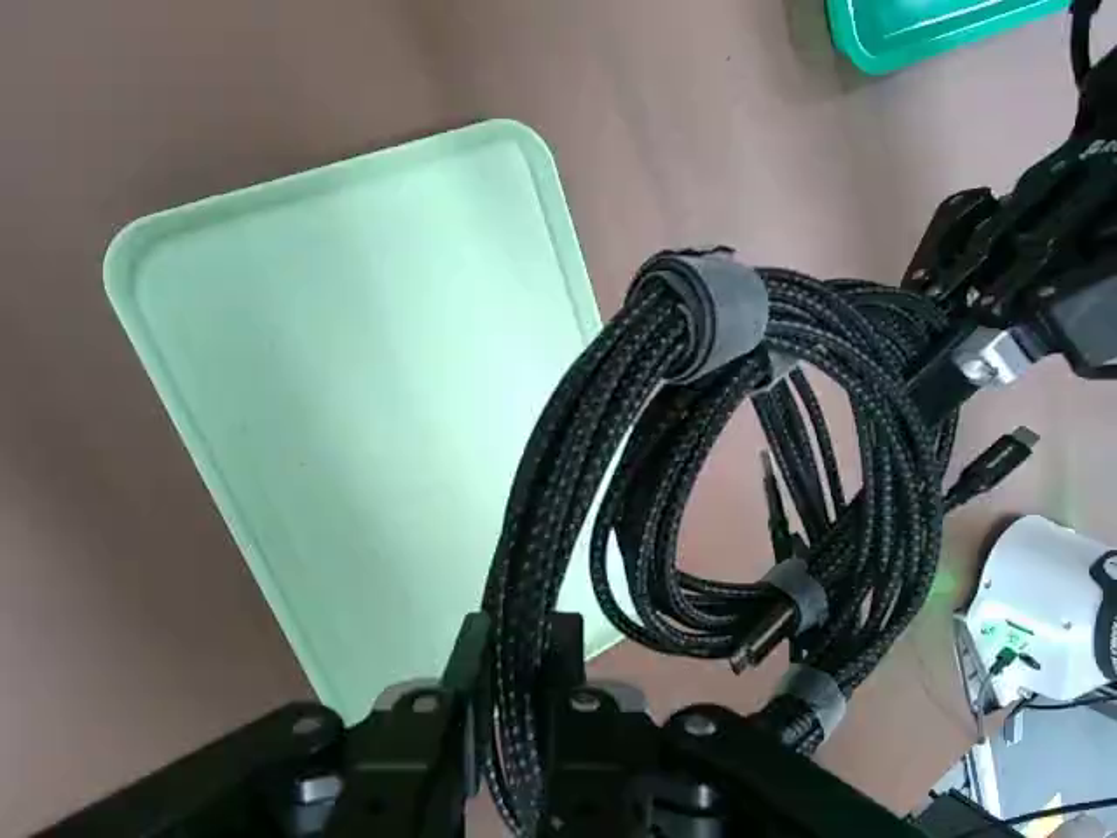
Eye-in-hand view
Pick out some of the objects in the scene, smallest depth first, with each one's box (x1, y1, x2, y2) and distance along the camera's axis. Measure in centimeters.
1. light green tray: [105, 120, 600, 721], 41.3 cm
2. white electronic device: [965, 515, 1117, 705], 71.4 cm

